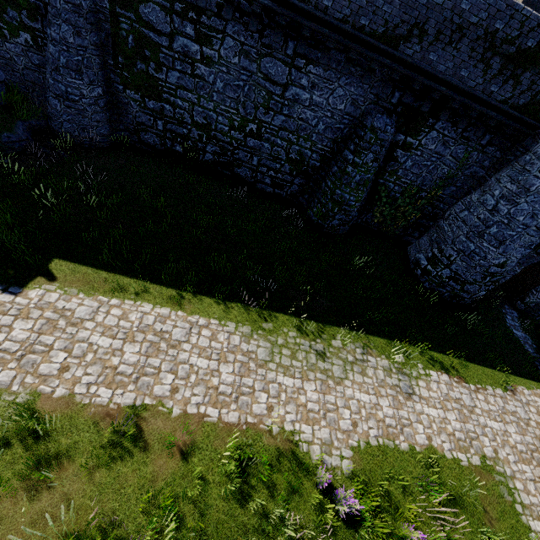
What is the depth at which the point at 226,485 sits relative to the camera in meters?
6.38

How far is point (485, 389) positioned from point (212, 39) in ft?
59.6

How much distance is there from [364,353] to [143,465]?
309 inches

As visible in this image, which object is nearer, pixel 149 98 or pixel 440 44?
pixel 440 44

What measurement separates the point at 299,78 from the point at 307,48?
1.02 metres

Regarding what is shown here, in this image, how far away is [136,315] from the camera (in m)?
8.34

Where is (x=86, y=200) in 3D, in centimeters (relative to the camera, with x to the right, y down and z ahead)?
(-732, -278, 1077)

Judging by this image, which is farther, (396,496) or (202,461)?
(396,496)

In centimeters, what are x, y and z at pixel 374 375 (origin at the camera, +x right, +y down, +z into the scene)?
(381, 387, 986)

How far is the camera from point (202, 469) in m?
6.15

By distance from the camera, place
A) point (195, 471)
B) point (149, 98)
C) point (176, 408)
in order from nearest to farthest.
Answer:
point (195, 471)
point (176, 408)
point (149, 98)

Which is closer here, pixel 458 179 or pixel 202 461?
pixel 202 461

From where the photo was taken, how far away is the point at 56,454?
5754 millimetres

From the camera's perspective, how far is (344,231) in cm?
1533

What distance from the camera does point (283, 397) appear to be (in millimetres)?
8234

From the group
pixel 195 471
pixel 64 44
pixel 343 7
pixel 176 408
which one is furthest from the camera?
pixel 64 44

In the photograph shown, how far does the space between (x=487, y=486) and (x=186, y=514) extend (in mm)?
9206

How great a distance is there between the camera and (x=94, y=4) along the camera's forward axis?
10.4 m

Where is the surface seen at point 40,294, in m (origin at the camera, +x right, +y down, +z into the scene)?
(-6.66, 0.72, 7.82)

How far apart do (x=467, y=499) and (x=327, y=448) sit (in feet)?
15.0

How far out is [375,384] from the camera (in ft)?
31.6

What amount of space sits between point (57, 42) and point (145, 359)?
41.9 feet

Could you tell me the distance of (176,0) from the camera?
1018 cm
